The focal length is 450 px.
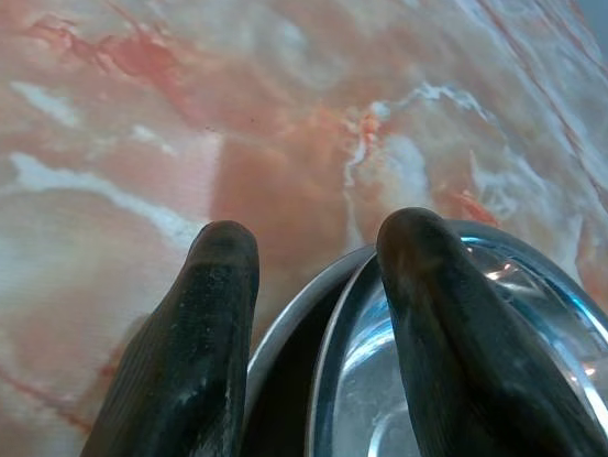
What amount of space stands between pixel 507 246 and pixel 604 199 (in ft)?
0.78

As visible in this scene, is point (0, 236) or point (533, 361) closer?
point (533, 361)

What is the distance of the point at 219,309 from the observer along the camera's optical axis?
0.07 m

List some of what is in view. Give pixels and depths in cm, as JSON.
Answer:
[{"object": "bowl", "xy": [373, 398], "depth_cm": 15.0}, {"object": "plate", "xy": [285, 336], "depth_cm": 13.3}]

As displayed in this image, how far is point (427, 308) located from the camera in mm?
72

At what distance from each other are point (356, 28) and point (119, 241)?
210 millimetres

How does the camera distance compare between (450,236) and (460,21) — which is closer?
(450,236)

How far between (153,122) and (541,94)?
0.35m

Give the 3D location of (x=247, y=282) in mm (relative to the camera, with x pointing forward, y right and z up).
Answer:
(82, -10, -10)

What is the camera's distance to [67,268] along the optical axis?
0.13 meters

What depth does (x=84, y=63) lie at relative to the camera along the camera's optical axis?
6.45 inches

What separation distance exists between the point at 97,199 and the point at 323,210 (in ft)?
0.29

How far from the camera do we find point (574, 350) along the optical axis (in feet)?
0.58

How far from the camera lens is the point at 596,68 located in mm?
520

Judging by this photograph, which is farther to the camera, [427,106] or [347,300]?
[427,106]

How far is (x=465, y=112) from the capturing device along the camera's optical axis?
0.978 ft

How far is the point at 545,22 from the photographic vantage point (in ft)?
1.65

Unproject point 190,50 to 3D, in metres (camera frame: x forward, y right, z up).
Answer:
(0.195, -0.050, 0.079)
